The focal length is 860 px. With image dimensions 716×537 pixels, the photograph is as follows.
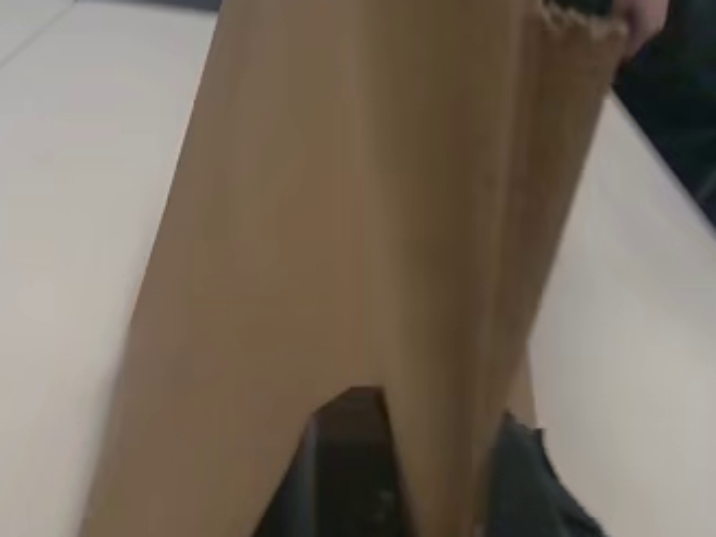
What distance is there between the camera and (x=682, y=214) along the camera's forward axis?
0.495 metres

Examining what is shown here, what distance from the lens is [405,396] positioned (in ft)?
0.234

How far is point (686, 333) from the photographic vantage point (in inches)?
14.89

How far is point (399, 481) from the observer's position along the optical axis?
67 millimetres

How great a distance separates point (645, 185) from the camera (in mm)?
526

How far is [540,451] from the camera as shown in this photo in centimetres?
7.2

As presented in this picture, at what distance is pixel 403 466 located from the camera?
0.228 ft
